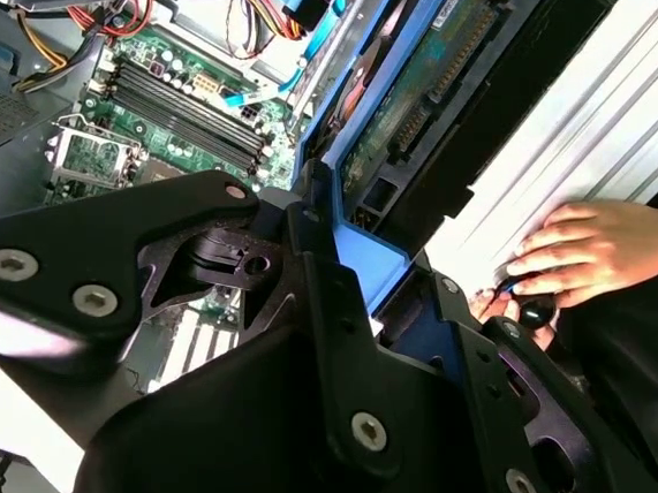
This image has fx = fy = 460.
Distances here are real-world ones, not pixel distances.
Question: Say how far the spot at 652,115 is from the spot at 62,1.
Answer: Somewhere around 483 millimeters.

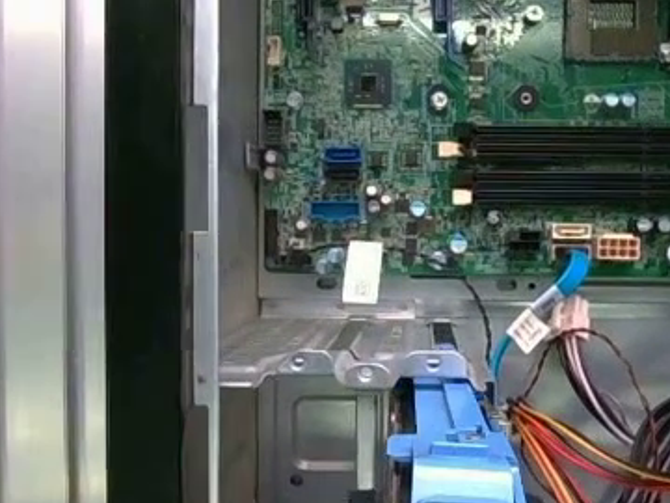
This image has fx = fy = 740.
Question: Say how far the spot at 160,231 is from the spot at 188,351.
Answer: Somewhere around 31 millimeters.

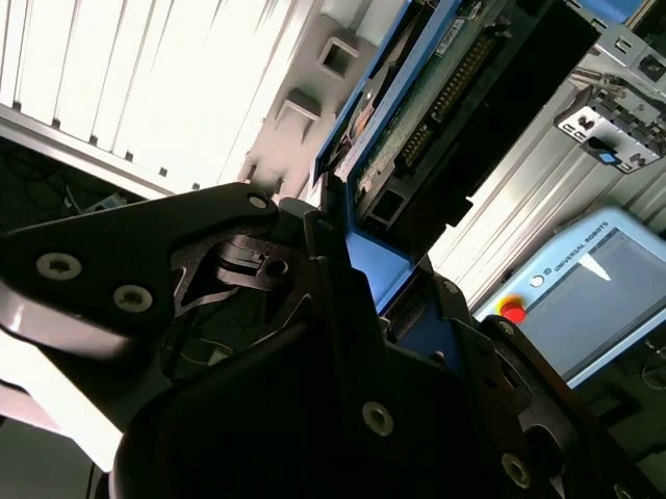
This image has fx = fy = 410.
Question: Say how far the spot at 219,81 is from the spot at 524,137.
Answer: Somewhere around 340 millimeters.

